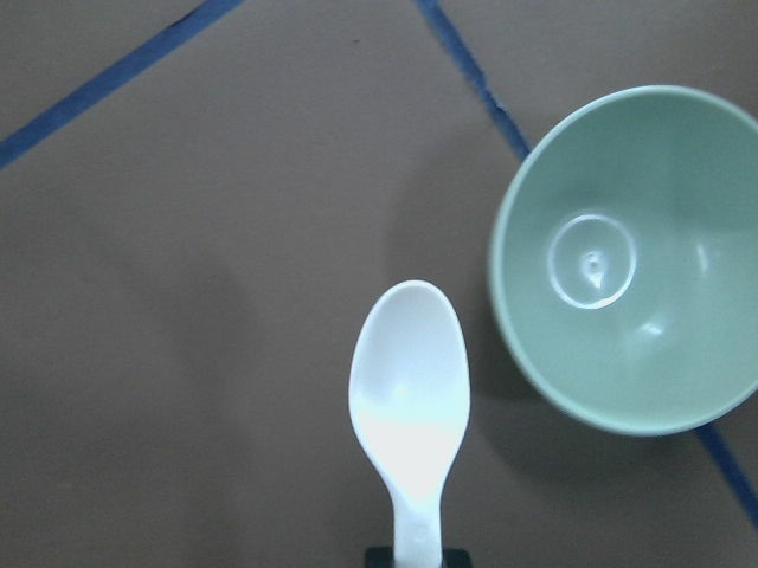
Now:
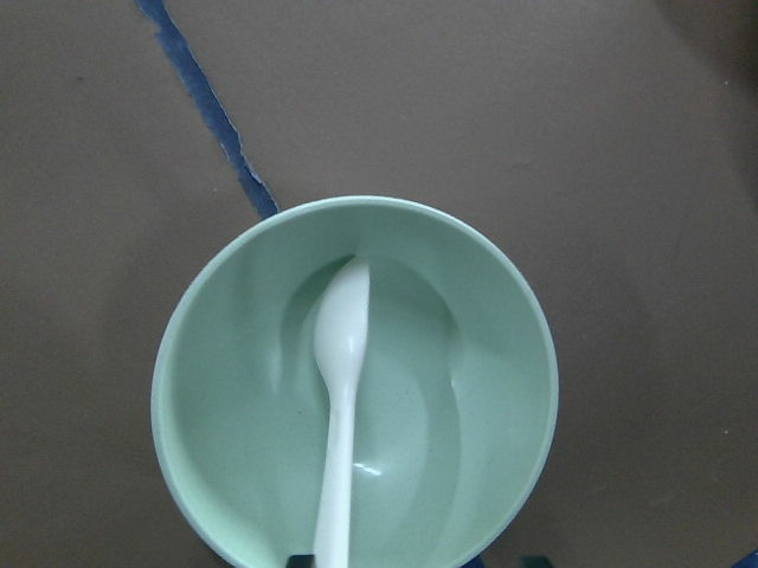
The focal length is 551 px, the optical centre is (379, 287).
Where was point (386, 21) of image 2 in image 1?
out of view
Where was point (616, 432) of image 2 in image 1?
out of view
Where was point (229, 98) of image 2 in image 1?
[473, 43]
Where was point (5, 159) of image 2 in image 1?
[302, 112]
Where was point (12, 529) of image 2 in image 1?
[331, 424]
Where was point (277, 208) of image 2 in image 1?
[520, 131]
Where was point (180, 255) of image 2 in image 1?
[446, 178]
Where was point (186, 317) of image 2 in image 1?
[514, 199]
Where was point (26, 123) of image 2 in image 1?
[317, 81]
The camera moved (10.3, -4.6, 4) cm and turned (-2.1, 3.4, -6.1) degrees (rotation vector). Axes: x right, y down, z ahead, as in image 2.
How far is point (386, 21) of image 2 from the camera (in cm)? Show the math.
Same point in image 1: out of view, so can't triangulate
Estimated depth ≈ 23.0 cm
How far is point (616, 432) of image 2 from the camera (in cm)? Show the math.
Same point in image 1: out of view, so can't triangulate
Estimated depth ≈ 25.7 cm
